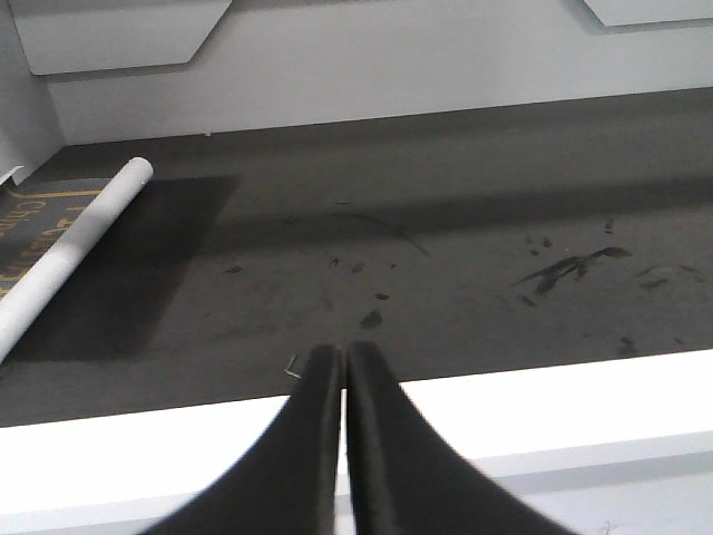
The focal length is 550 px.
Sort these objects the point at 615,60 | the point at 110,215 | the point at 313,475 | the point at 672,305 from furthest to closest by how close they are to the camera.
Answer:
the point at 615,60 → the point at 110,215 → the point at 672,305 → the point at 313,475

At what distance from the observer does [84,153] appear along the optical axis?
0.92 meters

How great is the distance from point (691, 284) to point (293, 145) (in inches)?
23.33

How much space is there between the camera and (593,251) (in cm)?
52.2

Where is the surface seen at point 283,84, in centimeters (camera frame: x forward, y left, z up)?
(93.7, 10.2, 28.1)

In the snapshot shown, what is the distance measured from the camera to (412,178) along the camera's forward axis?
2.361ft

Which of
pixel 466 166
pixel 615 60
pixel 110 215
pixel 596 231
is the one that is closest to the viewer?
pixel 596 231

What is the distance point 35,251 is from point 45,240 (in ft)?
0.09

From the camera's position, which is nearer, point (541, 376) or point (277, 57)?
point (541, 376)

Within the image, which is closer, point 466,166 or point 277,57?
point 466,166

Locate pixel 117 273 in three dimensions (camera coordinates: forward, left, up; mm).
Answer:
(551, 227, -27)

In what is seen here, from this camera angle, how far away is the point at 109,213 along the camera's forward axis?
623 millimetres

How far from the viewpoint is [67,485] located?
317 mm

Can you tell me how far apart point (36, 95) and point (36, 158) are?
108mm

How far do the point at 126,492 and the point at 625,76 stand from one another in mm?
1007

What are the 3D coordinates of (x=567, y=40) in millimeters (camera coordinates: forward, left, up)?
(929, -382, 352)

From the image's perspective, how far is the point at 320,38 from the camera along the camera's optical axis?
0.90 m

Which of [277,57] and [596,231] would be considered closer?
[596,231]

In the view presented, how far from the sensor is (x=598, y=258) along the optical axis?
1.677 feet

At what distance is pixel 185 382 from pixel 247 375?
0.05 meters

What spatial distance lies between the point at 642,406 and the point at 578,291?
0.14 meters

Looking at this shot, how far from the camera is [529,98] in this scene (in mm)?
978

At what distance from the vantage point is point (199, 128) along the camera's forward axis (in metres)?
0.97
